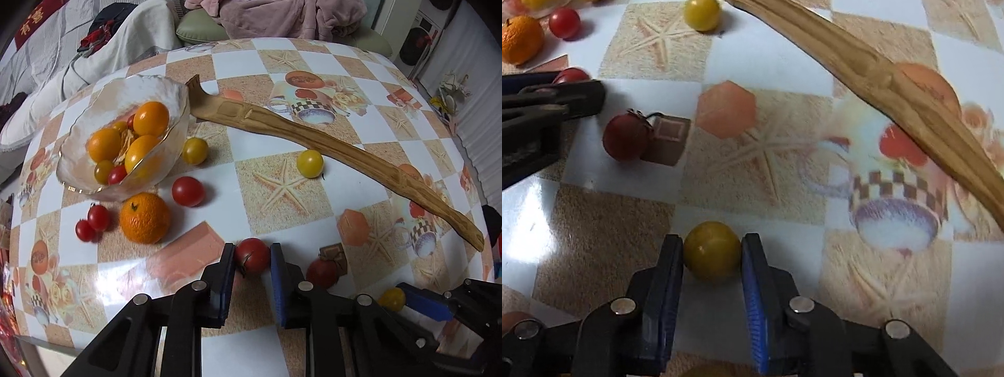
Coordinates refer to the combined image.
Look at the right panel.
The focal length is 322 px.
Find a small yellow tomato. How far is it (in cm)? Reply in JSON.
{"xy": [711, 250], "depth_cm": 11.1}
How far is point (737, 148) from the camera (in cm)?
14.7
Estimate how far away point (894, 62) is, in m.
0.149
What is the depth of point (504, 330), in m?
0.133
